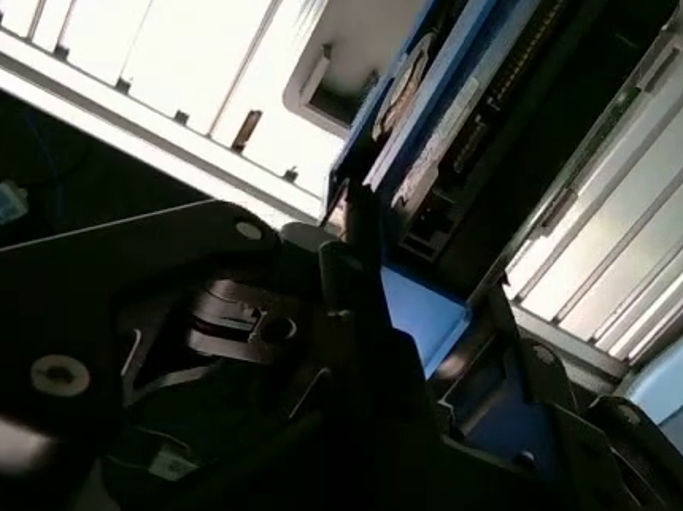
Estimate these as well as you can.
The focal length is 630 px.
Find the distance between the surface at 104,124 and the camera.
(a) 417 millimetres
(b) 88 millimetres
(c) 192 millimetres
a
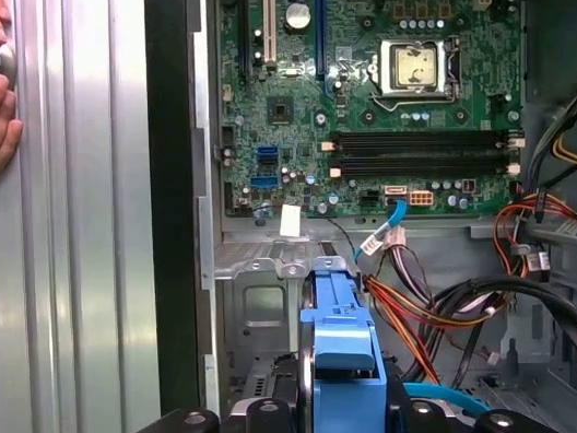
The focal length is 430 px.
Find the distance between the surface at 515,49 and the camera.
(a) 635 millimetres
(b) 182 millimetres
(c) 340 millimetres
c
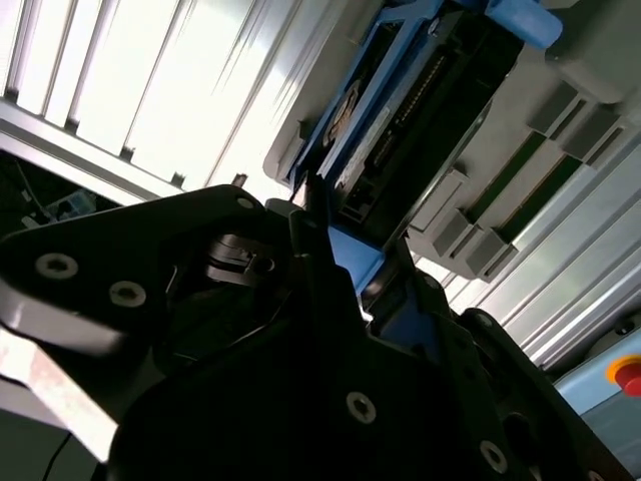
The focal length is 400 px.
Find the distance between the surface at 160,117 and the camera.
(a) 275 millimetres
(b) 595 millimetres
a
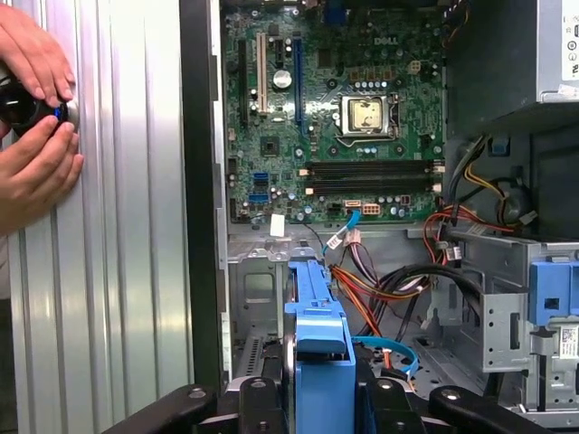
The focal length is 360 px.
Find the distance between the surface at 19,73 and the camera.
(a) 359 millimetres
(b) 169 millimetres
a
